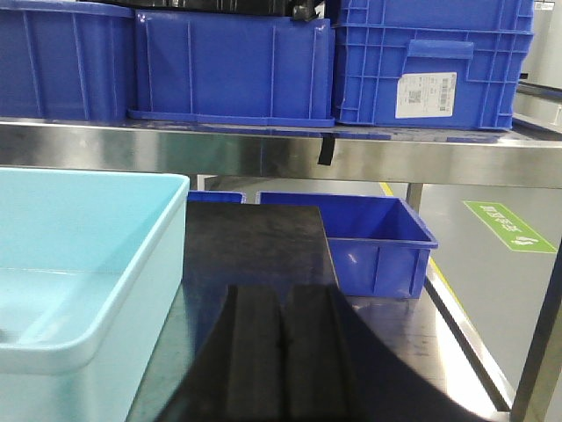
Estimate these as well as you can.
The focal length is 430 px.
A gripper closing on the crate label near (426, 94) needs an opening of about 97 millimeters.
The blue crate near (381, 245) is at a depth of 1149 millimeters.
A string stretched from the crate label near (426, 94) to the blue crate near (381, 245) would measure 495 millimeters.
